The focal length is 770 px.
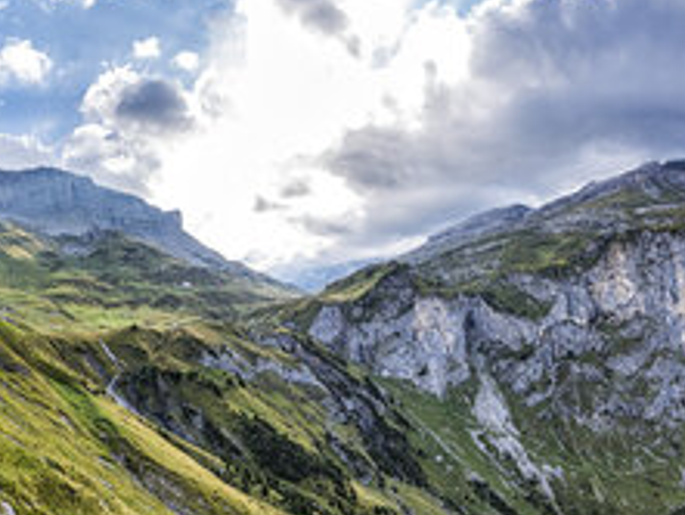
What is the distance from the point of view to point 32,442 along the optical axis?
252ft

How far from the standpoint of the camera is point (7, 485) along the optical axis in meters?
57.4

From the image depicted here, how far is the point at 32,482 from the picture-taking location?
2467 inches

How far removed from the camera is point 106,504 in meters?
73.8
